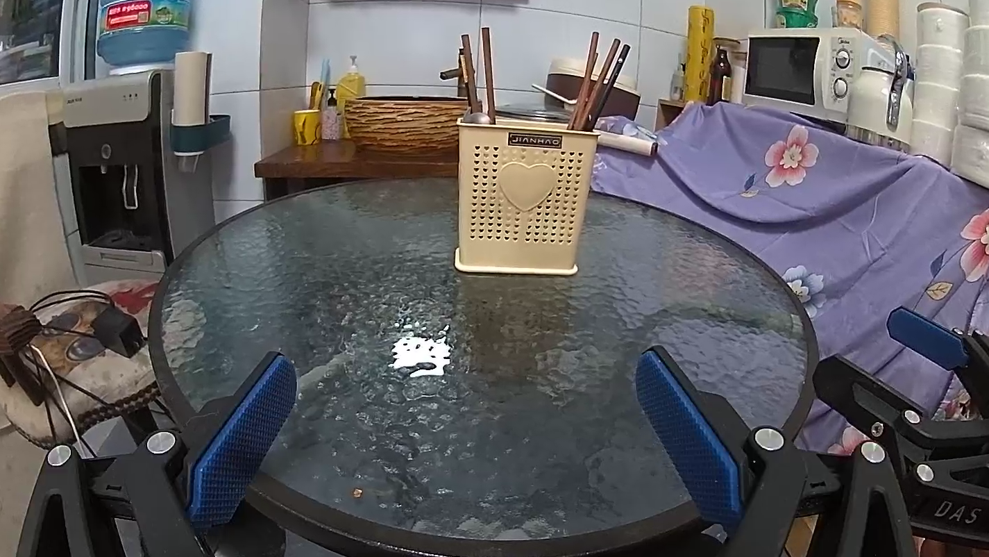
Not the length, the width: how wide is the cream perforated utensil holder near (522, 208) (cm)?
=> 13.0 cm.
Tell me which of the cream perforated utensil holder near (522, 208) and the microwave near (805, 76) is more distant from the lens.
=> The microwave.
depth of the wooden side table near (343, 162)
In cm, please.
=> 99.6 cm.
